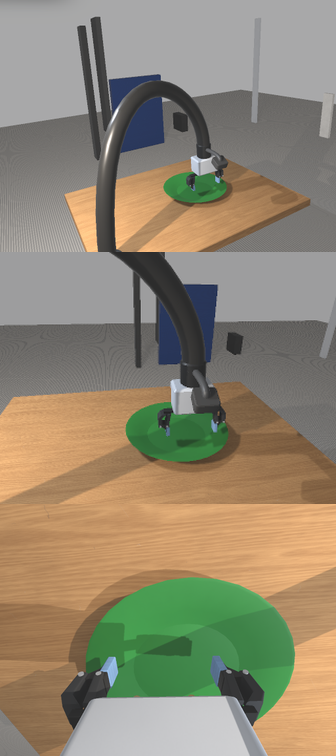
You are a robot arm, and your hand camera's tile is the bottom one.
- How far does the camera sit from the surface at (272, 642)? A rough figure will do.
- 158 mm
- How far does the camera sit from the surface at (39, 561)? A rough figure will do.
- 144 mm
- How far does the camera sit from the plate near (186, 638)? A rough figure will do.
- 174 mm
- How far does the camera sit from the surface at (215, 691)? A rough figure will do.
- 209 mm
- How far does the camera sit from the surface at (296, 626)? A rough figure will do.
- 169 mm
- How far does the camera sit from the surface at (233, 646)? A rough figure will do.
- 177 mm
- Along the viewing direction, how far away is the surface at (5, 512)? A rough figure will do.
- 128 mm
